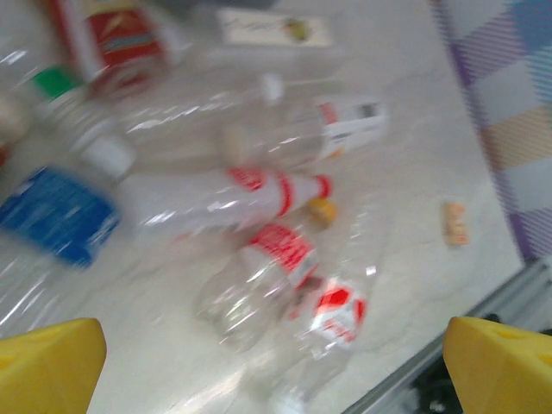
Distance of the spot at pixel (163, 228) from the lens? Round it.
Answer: It's roughly 9 inches from the lens.
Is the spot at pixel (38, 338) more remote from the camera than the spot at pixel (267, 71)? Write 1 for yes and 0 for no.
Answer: 0
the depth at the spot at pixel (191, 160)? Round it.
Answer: Approximately 12 inches.
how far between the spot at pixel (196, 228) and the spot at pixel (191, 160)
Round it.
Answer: 3 inches or so.
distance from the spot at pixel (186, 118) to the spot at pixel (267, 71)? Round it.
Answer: Around 4 inches, point to point.
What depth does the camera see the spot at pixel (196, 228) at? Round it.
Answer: 10 inches from the camera.
